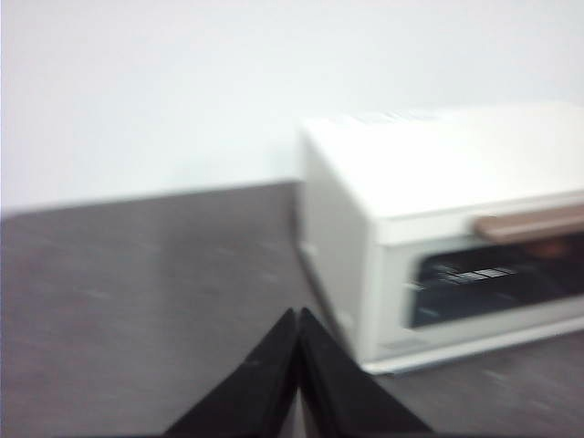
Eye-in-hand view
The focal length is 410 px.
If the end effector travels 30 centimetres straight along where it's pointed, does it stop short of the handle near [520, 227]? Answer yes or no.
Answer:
no
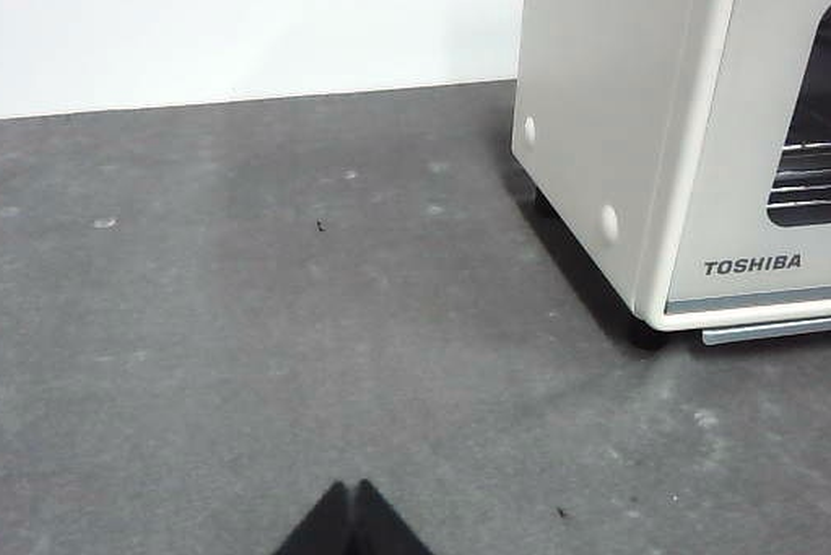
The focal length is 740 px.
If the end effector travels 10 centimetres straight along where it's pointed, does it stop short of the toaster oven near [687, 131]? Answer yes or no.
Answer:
yes
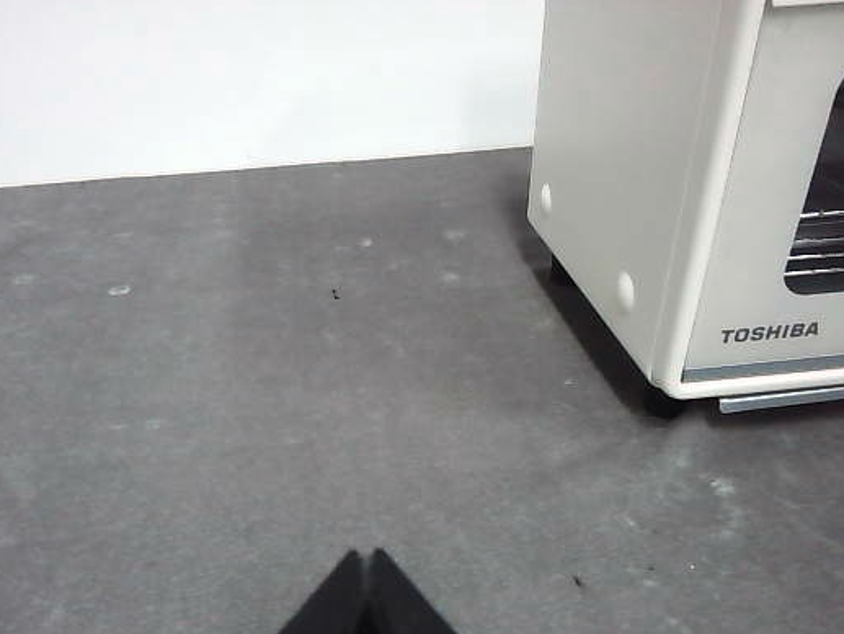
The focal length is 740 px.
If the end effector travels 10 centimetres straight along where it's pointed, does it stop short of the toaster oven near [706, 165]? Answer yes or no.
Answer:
yes
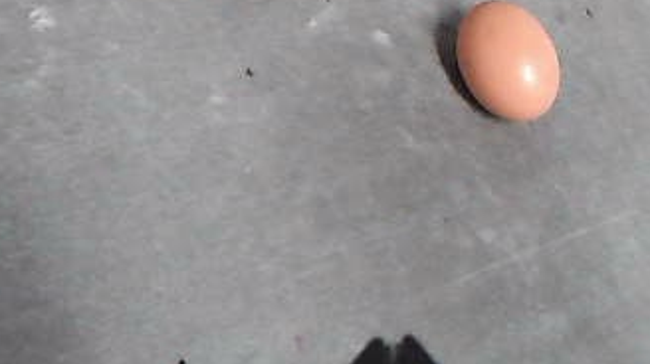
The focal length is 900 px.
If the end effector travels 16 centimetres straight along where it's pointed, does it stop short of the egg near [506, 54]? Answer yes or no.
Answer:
yes
